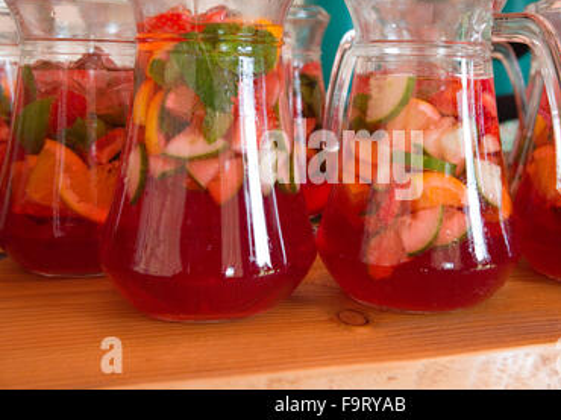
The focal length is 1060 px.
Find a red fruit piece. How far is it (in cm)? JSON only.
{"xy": [384, 253], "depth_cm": 71.1}
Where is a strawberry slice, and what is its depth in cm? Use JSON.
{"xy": [170, 21], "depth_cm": 67.7}
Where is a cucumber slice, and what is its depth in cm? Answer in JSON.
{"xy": [193, 146], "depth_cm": 67.6}
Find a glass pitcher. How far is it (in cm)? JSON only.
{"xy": [208, 137], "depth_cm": 67.8}
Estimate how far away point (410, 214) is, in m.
0.707
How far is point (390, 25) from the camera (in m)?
0.719
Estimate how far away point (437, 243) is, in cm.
70.6
